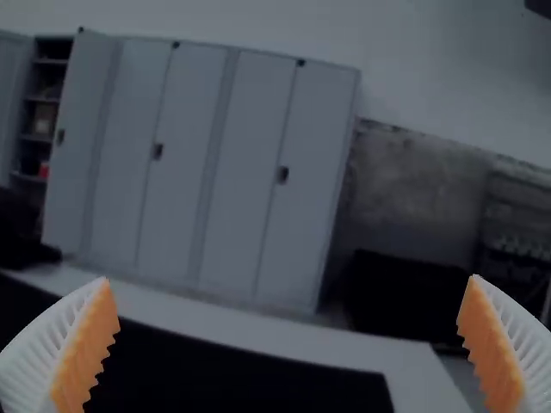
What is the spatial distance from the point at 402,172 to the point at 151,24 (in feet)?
9.040

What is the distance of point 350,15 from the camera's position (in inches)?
155.98

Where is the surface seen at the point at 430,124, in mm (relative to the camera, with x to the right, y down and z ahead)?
(1335, -816, 4022)

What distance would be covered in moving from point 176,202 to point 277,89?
3.929ft

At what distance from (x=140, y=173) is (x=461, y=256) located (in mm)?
2917

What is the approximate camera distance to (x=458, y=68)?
12.903 ft

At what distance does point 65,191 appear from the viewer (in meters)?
3.530

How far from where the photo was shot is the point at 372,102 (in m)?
4.048

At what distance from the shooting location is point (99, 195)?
12.494 ft

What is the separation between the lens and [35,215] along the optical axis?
1154 mm

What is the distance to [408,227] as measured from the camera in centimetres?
410.8

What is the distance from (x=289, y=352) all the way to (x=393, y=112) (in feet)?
11.238

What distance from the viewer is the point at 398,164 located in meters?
4.058

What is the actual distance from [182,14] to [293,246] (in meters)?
2.433

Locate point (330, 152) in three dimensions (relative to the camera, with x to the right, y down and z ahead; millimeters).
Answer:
(363, -471, 3556)

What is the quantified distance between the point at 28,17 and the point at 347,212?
162.34 inches

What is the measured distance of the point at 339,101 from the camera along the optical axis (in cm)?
350.5

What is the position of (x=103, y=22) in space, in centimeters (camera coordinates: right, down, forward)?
(-181.3, -196.3, 415.2)
